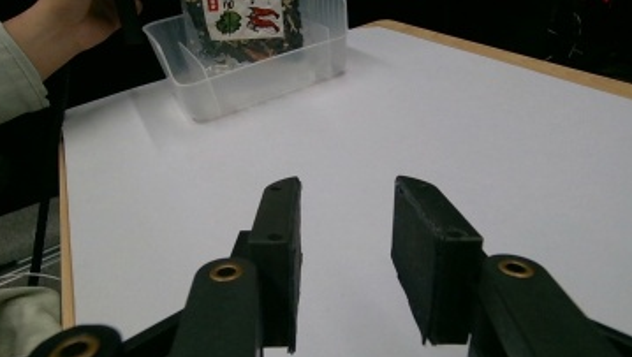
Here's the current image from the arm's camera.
Distance of the bag at column 243, row 4 from the lens in cm? Don't use digits. Answer: forty-seven centimetres
Distance of the spot at pixel column 472, row 120 from the lens in cm? Don't use digits. Answer: thirty-eight centimetres
Distance of the spot at pixel column 446, row 125 from the lens in cm? Don't use digits. Answer: thirty-eight centimetres
Distance of the spot at pixel column 565, row 101 from the lens in cm? Don't use digits. Answer: thirty-eight centimetres
Distance of the spot at pixel column 78, row 220 from the lens in cm? Don't use digits. Answer: thirty-three centimetres
